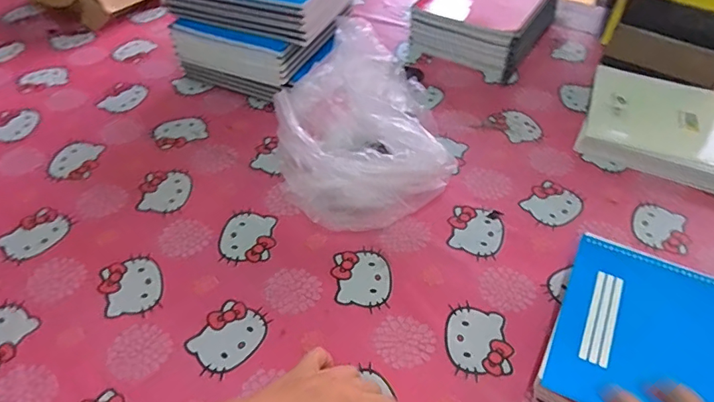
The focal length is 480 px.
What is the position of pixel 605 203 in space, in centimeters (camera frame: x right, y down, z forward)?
(35.2, 0.4, 65.6)

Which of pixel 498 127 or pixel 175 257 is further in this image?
pixel 498 127

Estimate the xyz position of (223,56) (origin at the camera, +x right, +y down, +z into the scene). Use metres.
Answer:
(-0.221, -0.240, 0.822)

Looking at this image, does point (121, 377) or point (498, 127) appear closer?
point (121, 377)

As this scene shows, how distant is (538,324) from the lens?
534 mm

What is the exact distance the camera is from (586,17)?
1060mm

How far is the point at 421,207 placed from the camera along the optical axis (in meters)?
0.651

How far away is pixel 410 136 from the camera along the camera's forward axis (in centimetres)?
63.5

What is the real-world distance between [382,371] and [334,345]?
0.060 metres

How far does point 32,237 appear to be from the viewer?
25.77 inches

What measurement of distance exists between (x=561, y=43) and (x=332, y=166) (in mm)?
619

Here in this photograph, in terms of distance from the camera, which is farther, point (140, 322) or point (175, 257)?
point (175, 257)

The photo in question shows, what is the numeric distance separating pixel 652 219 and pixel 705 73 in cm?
39.7

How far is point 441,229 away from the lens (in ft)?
2.083

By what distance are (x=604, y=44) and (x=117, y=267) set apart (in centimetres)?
93.5

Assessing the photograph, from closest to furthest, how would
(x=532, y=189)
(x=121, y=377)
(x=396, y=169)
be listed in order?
1. (x=121, y=377)
2. (x=396, y=169)
3. (x=532, y=189)

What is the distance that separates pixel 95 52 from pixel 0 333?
61.5cm

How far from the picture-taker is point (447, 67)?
90.7 cm

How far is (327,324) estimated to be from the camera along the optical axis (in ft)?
1.799

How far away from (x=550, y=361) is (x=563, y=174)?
343 millimetres

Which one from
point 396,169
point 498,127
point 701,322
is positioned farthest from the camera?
point 498,127

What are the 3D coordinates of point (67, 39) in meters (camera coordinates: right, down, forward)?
(-0.578, -0.323, 1.013)

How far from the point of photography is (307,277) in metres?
0.593
